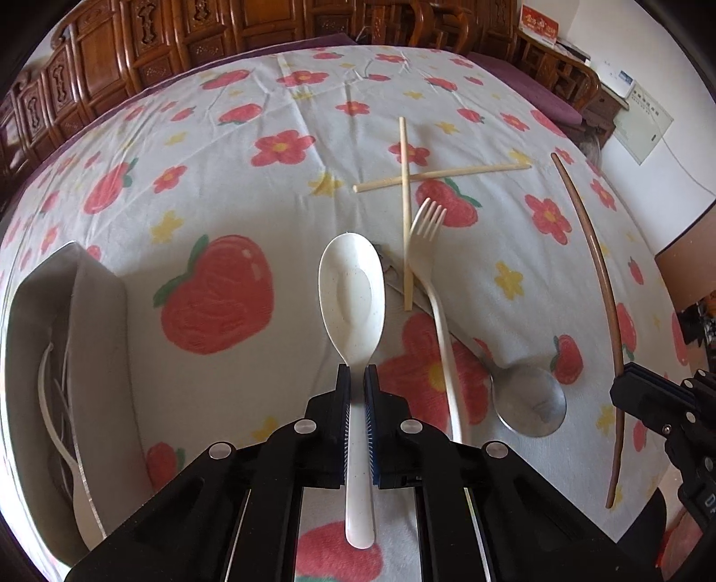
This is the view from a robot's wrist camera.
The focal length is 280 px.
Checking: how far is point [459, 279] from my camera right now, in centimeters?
16.3
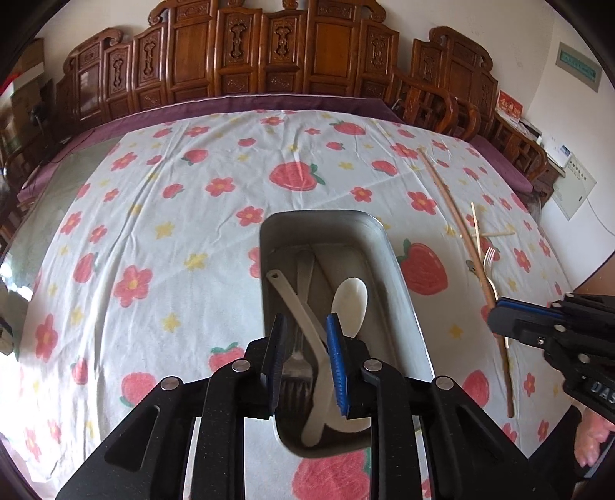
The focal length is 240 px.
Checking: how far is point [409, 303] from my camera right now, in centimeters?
18.3
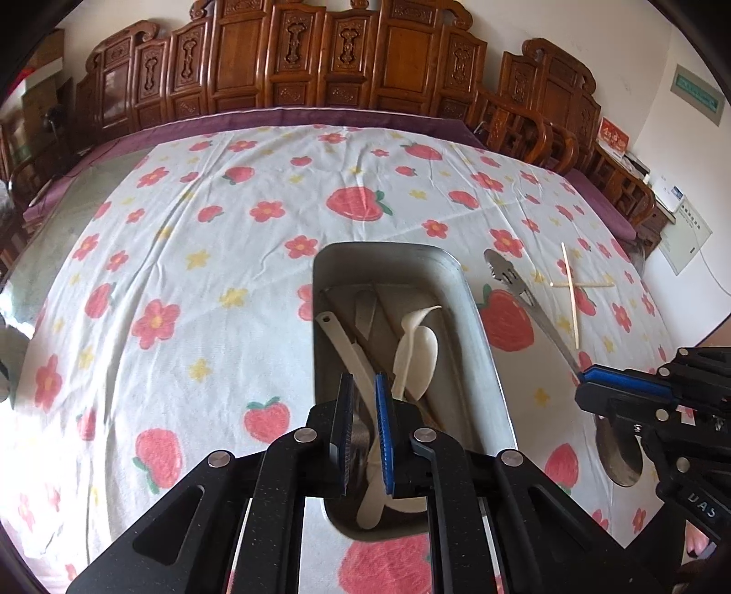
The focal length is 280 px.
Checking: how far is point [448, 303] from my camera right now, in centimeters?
24.8
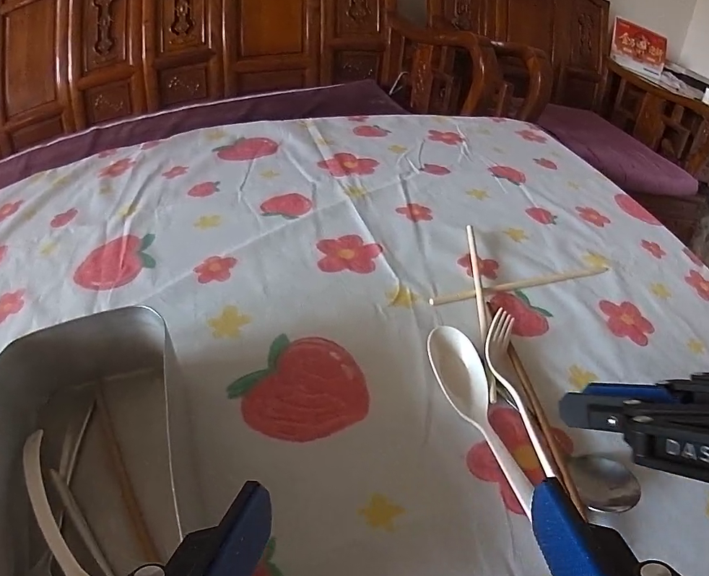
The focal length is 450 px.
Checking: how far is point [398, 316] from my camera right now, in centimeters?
31.4
